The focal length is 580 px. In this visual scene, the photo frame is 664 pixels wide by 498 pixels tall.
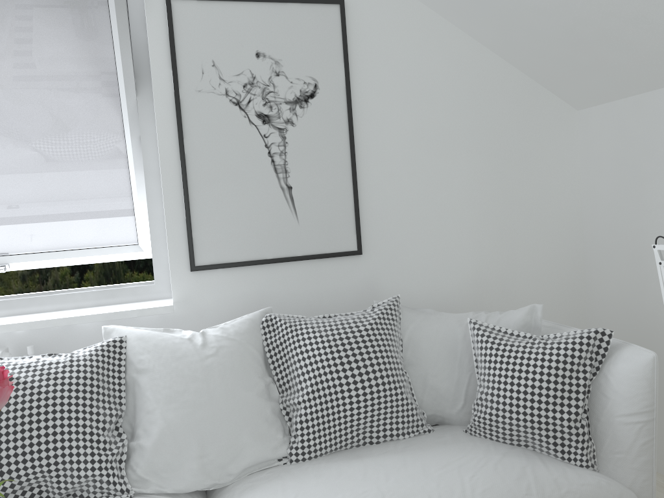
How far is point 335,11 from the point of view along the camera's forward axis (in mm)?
2395

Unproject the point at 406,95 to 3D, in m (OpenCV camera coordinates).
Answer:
(0.32, -0.67, 2.51)

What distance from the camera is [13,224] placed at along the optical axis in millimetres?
2497

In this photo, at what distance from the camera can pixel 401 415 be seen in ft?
6.24

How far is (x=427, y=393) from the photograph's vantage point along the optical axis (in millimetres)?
2029

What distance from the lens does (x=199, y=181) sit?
227cm

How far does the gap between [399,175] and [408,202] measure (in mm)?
126

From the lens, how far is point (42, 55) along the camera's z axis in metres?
2.18

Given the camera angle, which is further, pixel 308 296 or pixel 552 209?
pixel 552 209

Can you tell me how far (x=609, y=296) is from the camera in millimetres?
2676

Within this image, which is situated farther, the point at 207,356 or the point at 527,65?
the point at 527,65

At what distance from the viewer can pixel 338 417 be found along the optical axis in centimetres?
183

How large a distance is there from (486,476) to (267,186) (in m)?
1.35

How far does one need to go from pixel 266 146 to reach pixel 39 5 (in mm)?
955

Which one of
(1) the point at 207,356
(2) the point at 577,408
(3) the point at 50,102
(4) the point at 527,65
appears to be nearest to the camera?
(2) the point at 577,408

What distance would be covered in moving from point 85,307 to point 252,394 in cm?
91

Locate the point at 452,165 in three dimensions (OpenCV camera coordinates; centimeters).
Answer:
(54, -38, 259)

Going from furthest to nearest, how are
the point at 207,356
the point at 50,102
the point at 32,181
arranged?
the point at 32,181
the point at 50,102
the point at 207,356

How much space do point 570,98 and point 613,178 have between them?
1.40ft

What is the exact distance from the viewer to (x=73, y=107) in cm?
231

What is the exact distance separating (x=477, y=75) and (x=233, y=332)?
1597 mm

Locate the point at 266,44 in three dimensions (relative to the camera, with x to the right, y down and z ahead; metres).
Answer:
(-0.26, -0.83, 2.32)

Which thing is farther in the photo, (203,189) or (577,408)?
(203,189)
